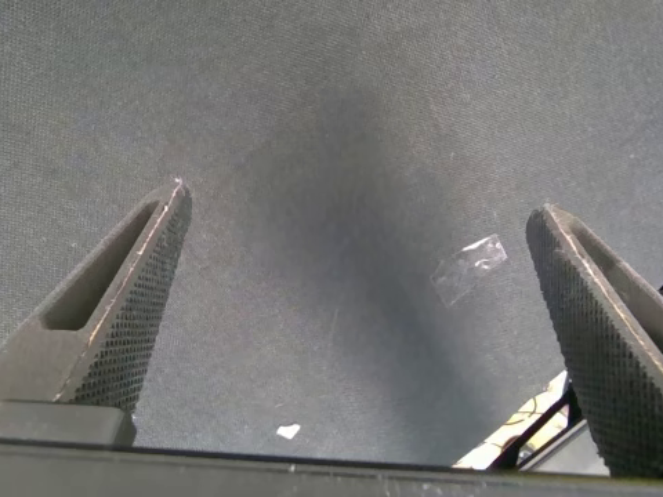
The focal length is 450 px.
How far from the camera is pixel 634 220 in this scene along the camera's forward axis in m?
0.362

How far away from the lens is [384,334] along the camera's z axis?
12.65 inches

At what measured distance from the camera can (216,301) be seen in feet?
0.911

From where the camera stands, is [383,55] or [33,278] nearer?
[33,278]

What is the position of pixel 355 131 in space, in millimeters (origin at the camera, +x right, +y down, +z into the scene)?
(15, -73, 279)

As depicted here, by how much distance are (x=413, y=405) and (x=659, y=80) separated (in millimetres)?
305

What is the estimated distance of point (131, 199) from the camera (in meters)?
0.248

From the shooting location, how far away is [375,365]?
0.325 metres

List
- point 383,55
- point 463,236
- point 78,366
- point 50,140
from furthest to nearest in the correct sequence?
point 463,236, point 383,55, point 50,140, point 78,366

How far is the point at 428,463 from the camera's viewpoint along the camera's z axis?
364 millimetres

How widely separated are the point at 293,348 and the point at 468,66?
218 millimetres

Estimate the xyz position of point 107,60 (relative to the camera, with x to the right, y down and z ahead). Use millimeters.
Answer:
(-119, -100, 229)

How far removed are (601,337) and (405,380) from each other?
0.261m

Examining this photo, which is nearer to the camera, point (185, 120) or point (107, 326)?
point (107, 326)

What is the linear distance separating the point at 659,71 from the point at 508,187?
14.6 cm

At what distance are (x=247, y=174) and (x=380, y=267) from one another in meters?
0.109

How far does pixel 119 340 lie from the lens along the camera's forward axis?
0.266 feet

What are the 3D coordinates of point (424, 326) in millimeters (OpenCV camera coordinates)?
(68, 57, 330)

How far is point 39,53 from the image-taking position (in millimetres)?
219

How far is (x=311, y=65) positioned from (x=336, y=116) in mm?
33

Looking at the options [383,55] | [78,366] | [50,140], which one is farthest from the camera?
[383,55]

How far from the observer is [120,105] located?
0.773 ft
